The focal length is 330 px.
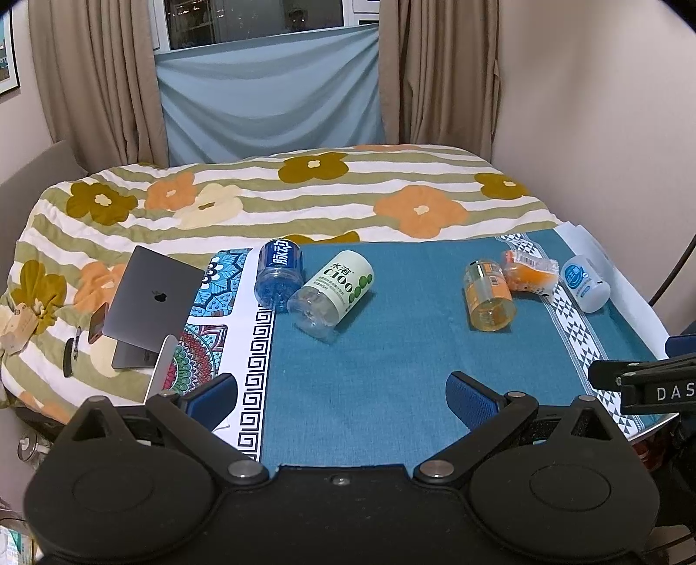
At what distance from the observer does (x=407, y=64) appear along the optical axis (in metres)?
1.18

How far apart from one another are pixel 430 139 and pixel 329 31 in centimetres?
74.5

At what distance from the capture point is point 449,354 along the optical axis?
0.37m

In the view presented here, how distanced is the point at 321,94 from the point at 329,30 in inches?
13.58

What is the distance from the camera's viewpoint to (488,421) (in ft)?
0.25

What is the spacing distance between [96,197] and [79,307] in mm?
516

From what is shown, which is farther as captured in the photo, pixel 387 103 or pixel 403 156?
pixel 387 103

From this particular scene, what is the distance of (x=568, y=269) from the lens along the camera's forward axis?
409 mm

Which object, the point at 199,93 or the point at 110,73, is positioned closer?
the point at 110,73

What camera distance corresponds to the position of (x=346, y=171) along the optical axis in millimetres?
1104

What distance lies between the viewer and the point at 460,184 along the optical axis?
41.16 inches

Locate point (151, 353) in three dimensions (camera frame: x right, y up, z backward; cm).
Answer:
(-40.8, -10.9, -61.2)

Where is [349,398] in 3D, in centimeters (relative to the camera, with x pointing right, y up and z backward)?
(0.9, -10.4, -34.2)

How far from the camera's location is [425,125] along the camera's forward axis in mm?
1388

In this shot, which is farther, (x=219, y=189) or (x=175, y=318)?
(x=219, y=189)

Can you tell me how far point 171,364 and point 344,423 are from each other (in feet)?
0.73

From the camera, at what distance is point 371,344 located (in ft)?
1.28

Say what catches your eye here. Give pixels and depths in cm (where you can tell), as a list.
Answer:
- wall (609, 108)
- flowered bedspread (304, 191): 103.7 cm
- green-and-white cup (332, 292): 37.6 cm
- blue cup (278, 274): 39.9 cm
- phone (98, 321)
- grey laptop (150, 304): 63.0 cm
